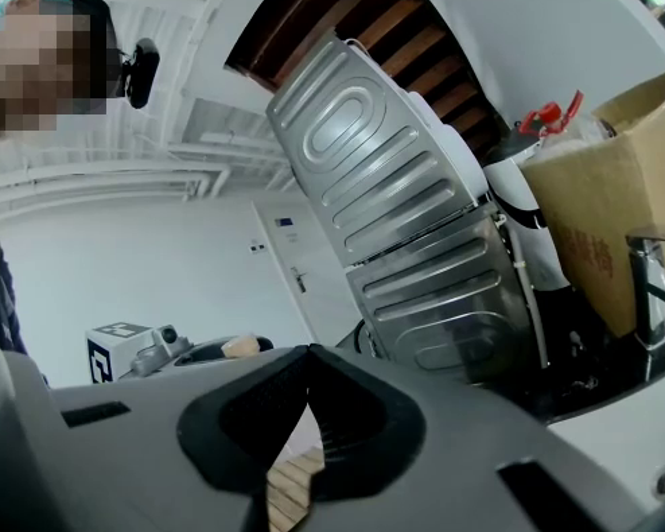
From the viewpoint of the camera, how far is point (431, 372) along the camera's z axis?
2.119 ft

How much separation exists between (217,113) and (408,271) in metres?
1.969

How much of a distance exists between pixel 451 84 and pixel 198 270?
2.733 metres

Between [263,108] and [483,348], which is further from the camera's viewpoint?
[263,108]

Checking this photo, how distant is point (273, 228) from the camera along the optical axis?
2.421m

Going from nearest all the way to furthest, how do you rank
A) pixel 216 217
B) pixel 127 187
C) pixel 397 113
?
pixel 397 113 < pixel 127 187 < pixel 216 217

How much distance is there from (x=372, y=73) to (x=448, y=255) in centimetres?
60.7

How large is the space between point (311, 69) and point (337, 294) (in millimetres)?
2503

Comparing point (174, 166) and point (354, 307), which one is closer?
point (174, 166)

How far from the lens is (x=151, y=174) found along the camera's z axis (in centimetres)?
126.6

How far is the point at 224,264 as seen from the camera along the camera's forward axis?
6.053 feet

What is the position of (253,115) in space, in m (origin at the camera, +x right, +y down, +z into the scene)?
(-0.745, -1.452, 1.555)

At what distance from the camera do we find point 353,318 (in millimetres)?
2860

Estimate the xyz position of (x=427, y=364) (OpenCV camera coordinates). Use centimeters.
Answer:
(32.7, 34.0, 65.1)

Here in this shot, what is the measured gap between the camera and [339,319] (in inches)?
105.06

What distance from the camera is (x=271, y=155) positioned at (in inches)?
72.97

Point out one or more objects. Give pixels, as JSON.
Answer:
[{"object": "cardboard box", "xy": [642, 212]}]

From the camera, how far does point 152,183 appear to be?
4.618ft
